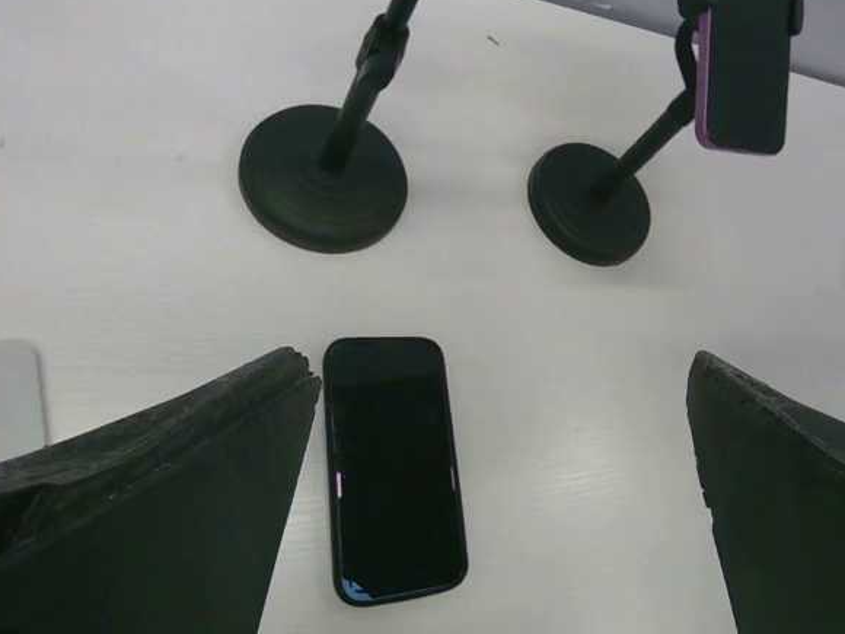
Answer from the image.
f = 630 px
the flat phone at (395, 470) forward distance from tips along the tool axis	69 mm
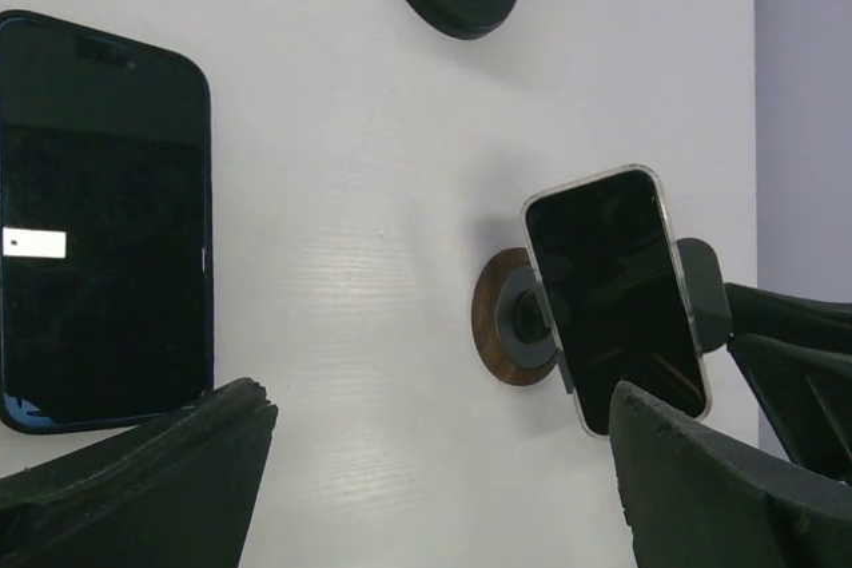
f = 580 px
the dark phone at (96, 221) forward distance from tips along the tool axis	86 mm
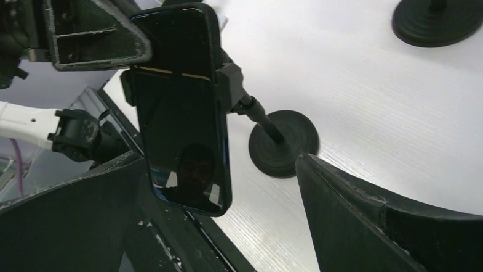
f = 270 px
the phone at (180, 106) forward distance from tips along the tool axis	45 mm
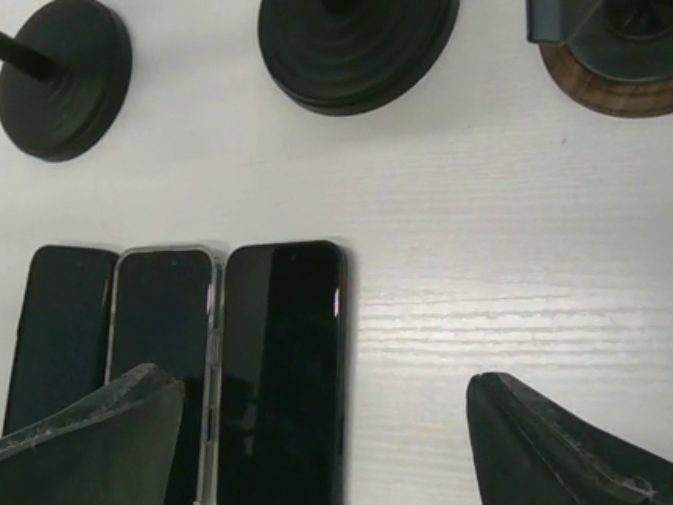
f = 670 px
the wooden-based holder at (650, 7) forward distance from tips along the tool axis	193 mm
